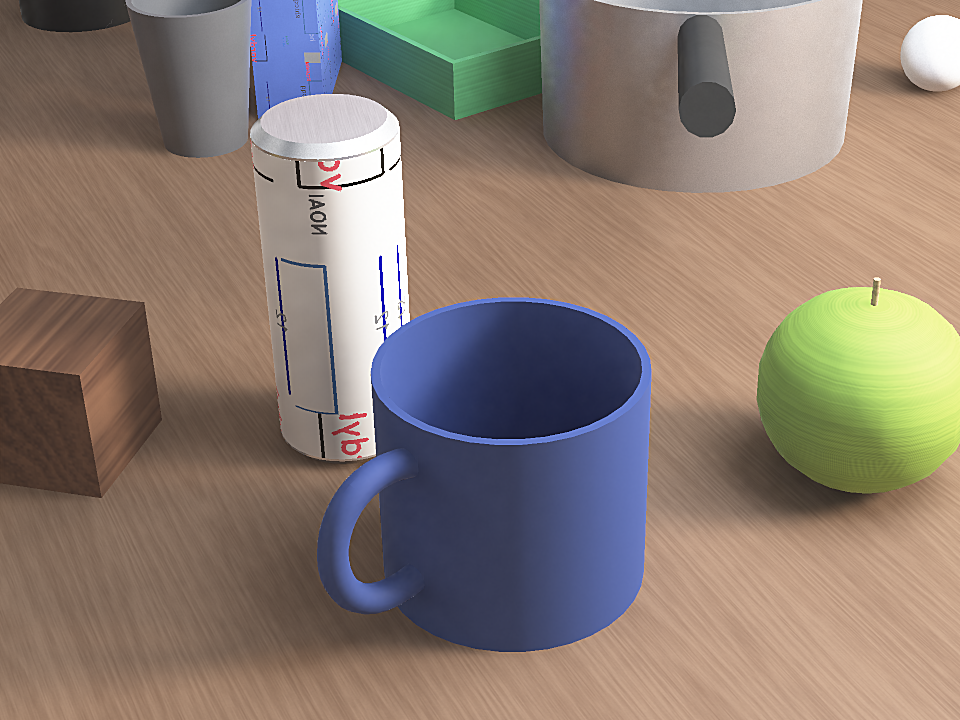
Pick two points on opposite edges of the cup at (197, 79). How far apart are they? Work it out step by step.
Real span ≈ 5.3 cm
Endpoints: (146, 79), (248, 79)
Apparent span = 248 - 146 = 102 px
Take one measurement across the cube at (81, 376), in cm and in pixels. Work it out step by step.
Real span ≈ 7.8 cm
Endpoints: (81, 295), (81, 494)
Apparent span = 494 - 295 = 199 px
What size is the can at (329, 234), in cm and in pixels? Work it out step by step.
Real span ≈ 14.0 cm
Endpoints: (322, 94), (343, 463)
Apparent span = sqrt((343 - 322)^2 + (463 - 94)^2) = 370 px
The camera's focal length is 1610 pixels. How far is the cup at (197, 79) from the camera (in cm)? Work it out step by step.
Depth = focal length * real span / apparent span = 1610 * 5.3 / 102 = 83.7 cm
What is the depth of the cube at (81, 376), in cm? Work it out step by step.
Depth = focal length * real span / apparent span = 1610 * 7.8 / 199 = 63.1 cm
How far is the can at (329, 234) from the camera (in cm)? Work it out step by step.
Depth = focal length * real span / apparent span = 1610 * 14.0 / 370 = 60.9 cm
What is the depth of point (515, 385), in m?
0.579
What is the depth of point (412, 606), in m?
0.539
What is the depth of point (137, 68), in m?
0.987
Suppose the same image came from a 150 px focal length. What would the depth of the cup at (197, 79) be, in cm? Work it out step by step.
Depth = focal length * real span / apparent span = 150 * 5.3 / 102 = 7.8 cm
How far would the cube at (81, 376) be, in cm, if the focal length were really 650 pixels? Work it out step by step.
Depth = focal length * real span / apparent span = 650 * 7.8 / 199 = 25.5 cm
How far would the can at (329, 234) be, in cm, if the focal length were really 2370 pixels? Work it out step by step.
Depth = focal length * real span / apparent span = 2370 * 14.0 / 370 = 89.7 cm
